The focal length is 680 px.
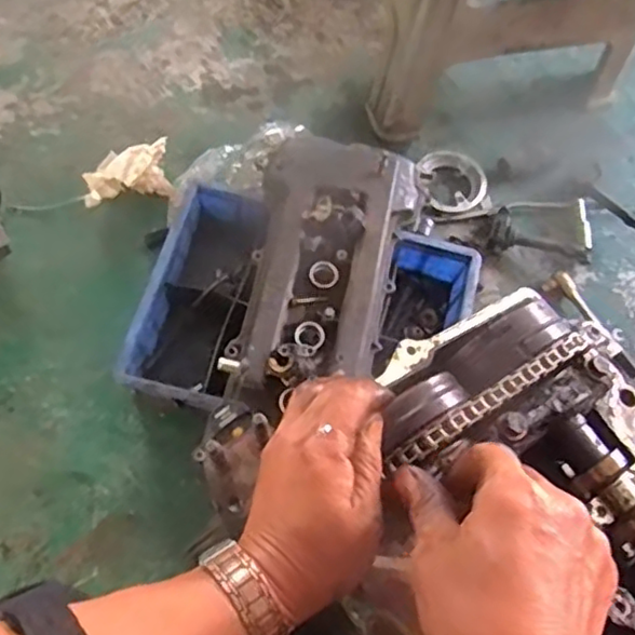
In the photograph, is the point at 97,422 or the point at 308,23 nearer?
the point at 97,422

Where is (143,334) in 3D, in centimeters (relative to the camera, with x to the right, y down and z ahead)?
(-23.1, 2.2, 89.9)

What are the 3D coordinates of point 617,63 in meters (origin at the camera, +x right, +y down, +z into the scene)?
(0.496, -0.421, 1.124)

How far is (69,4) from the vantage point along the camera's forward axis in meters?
1.225

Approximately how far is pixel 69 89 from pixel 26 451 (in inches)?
23.72

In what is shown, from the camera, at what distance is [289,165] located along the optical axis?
91.9 centimetres

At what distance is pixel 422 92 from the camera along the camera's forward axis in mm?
1077

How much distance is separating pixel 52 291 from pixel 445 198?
2.072 ft

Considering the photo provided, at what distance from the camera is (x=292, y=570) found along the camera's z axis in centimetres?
32.4

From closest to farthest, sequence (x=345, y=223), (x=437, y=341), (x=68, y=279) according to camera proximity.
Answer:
(x=437, y=341) < (x=345, y=223) < (x=68, y=279)

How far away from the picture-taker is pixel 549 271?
106.2 centimetres

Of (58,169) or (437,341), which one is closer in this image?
(437,341)

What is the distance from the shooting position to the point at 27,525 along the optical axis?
0.898 m

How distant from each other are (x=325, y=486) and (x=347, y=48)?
1.069 m

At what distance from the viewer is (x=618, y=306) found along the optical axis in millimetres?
1045

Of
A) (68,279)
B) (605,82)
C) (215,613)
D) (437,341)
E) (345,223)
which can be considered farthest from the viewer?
(605,82)

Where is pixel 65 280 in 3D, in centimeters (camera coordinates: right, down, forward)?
(-38.4, -5.7, 103.4)

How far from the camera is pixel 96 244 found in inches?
41.32

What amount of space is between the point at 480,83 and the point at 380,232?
53.7 cm

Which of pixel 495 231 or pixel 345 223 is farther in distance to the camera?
pixel 495 231

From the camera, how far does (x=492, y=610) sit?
26.8 centimetres

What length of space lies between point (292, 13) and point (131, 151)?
0.418 metres

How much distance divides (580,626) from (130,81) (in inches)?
44.44
